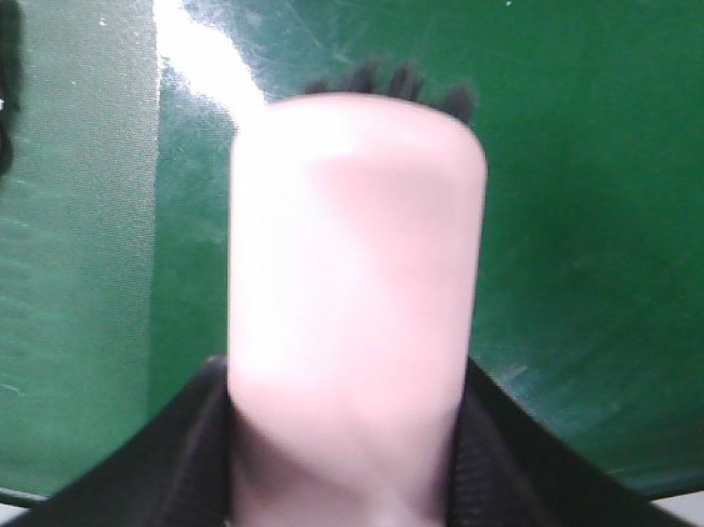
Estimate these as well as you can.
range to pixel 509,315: 10.5 inches
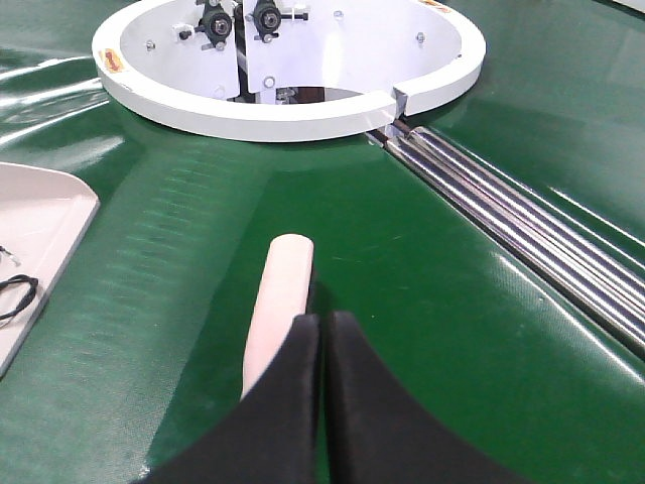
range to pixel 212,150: 24.4 inches
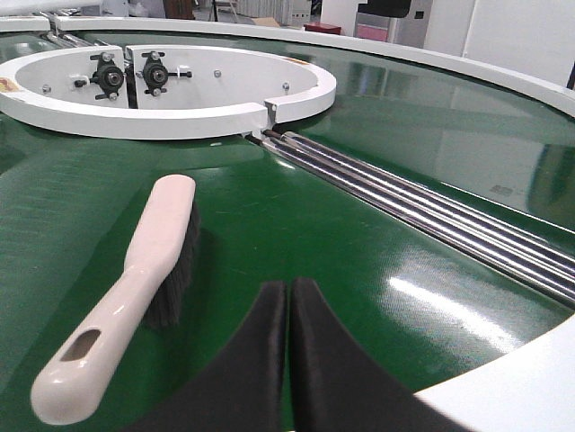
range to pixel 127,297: 9.7 inches
